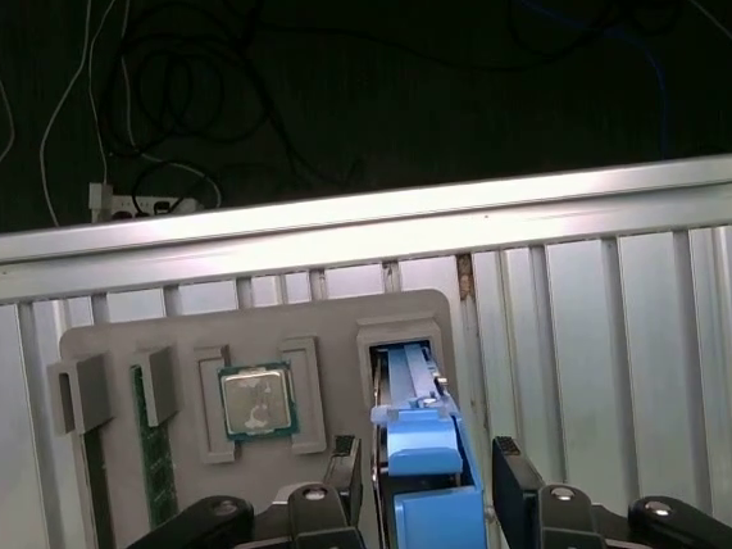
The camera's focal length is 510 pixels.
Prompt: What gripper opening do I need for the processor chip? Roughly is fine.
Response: 35 mm

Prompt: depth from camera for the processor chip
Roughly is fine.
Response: 255 mm

